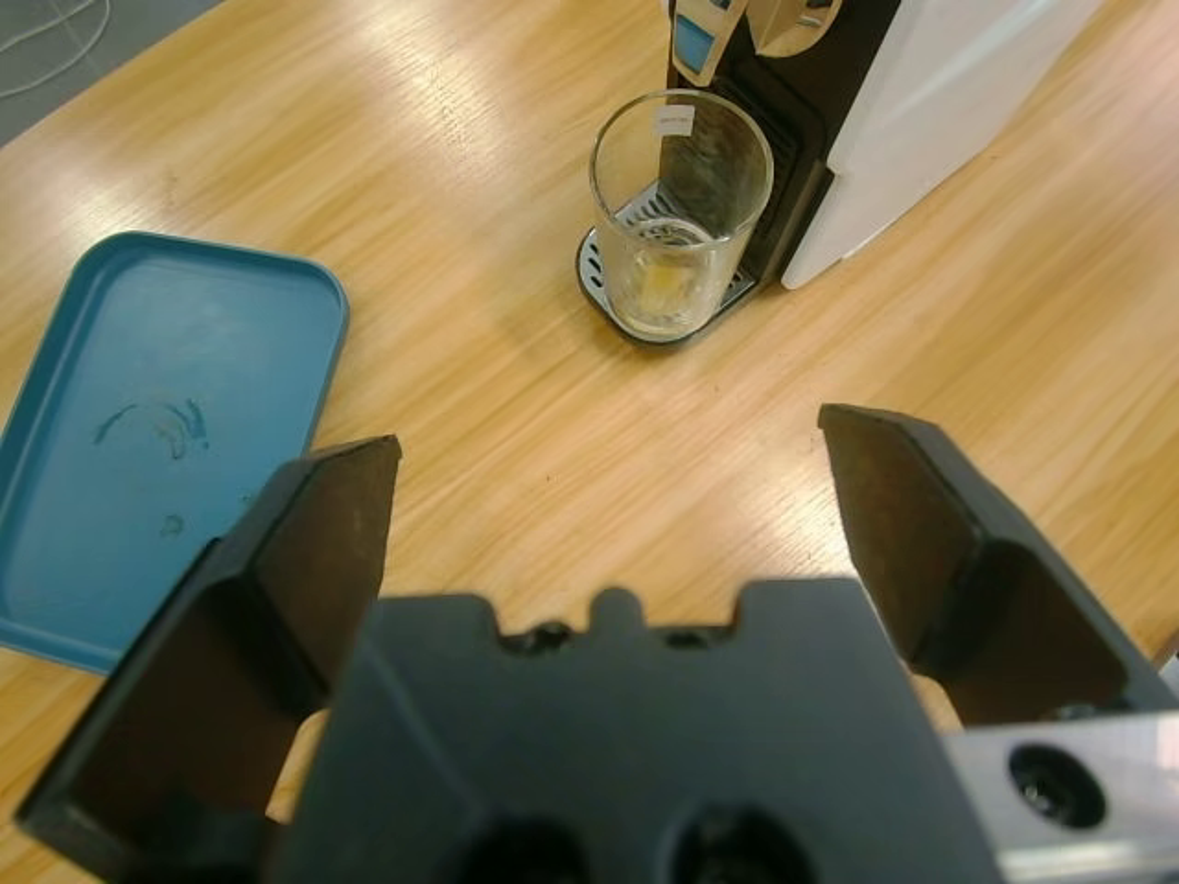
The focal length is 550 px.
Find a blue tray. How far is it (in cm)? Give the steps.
Pixel: (177, 378)
Endpoints: (69, 662), (229, 248)
Apparent size = √((229 - 69)² + (662 - 248)²) = 444 px
Actual size ≈ 24.4 cm
Depth = focal length · actual size / apparent size = 550 · 24.4 / 444 = 30.2 cm
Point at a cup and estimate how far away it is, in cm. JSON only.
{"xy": [682, 164], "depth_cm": 27.0}
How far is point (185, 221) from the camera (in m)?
0.332
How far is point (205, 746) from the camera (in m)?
0.066
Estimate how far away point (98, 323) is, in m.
0.319
